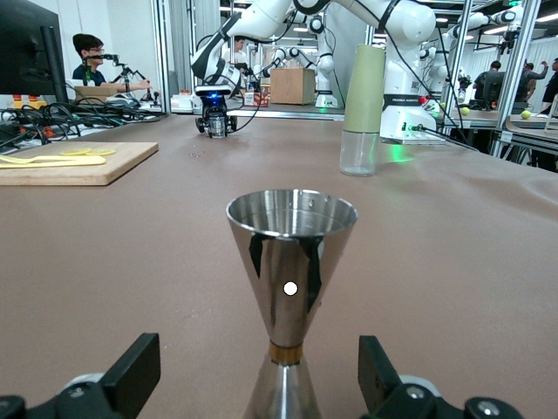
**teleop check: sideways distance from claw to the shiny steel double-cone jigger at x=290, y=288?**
1.3 centimeters to the right

